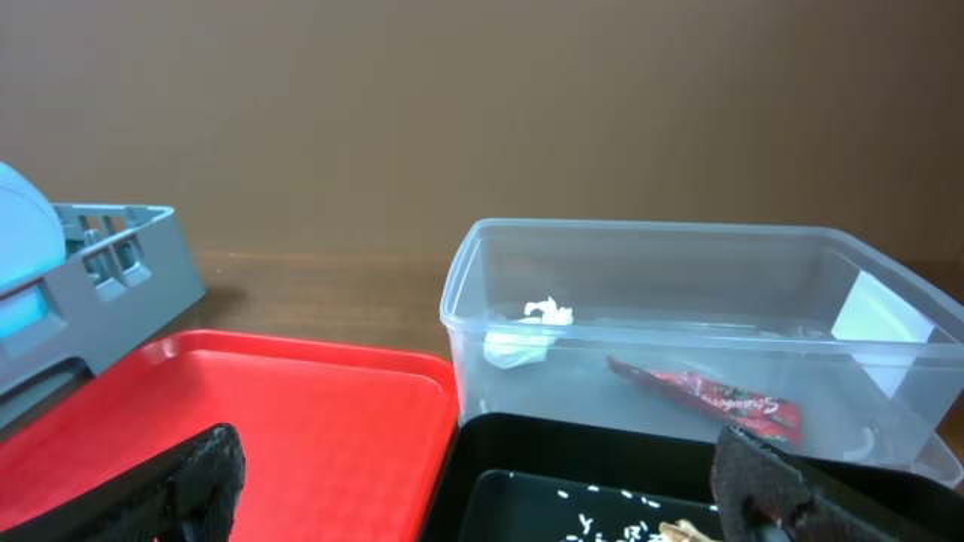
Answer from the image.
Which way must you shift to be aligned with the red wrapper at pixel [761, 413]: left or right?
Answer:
Right, as far as I can tell.
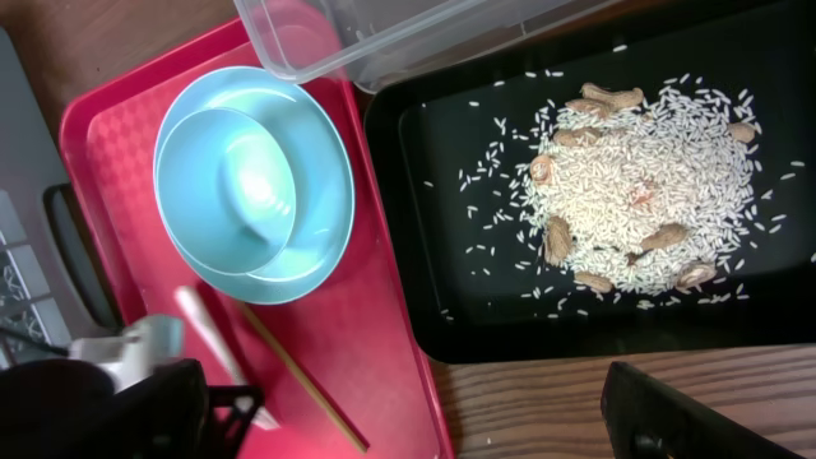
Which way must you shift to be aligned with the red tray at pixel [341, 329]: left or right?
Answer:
Left, as far as I can tell.
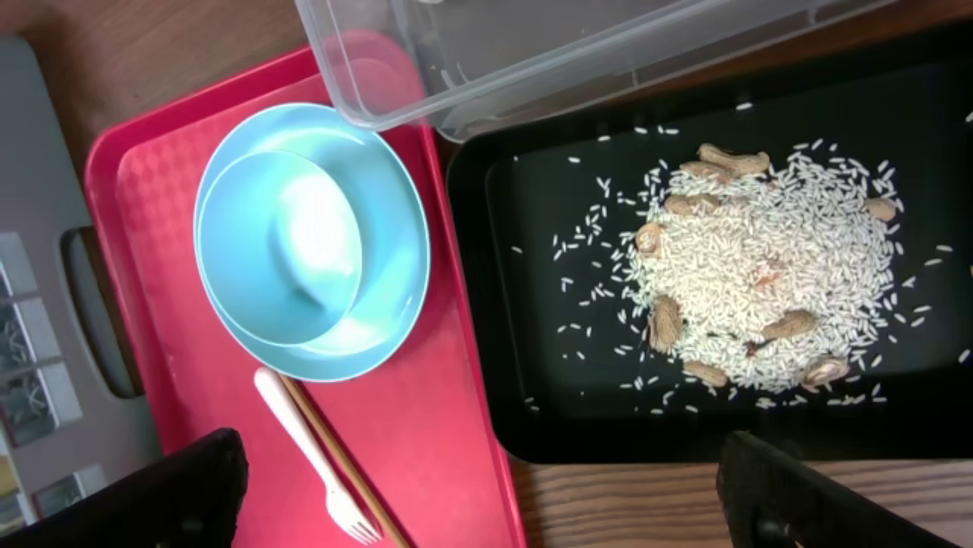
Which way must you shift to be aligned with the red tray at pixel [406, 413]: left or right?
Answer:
Left, as far as I can tell.
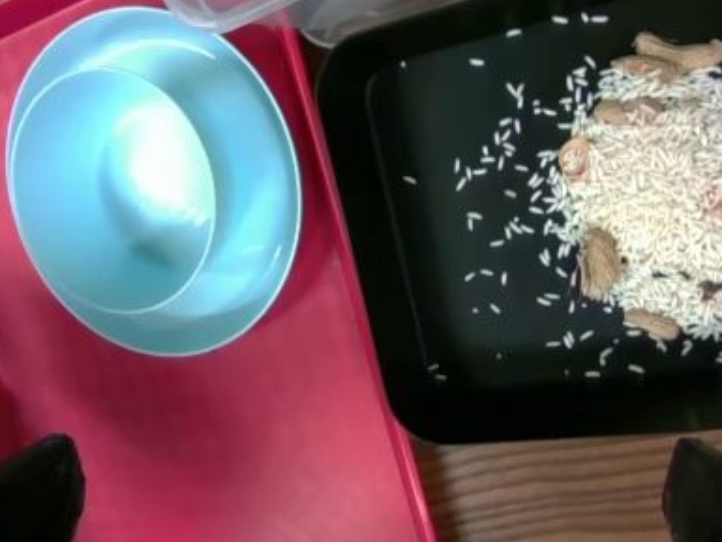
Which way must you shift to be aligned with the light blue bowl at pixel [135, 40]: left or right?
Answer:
Left, as far as I can tell.
